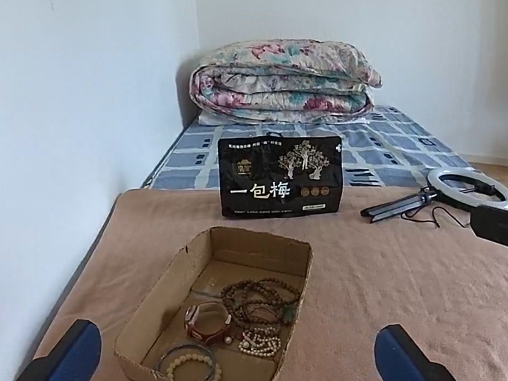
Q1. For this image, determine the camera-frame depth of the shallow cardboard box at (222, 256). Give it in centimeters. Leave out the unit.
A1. 52.3

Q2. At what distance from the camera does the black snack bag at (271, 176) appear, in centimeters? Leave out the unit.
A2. 60.9

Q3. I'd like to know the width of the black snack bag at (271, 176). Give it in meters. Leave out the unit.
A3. 0.151

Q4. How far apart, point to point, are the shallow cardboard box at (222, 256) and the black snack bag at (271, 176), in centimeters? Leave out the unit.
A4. 18.3

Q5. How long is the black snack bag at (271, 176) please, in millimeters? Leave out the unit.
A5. 231

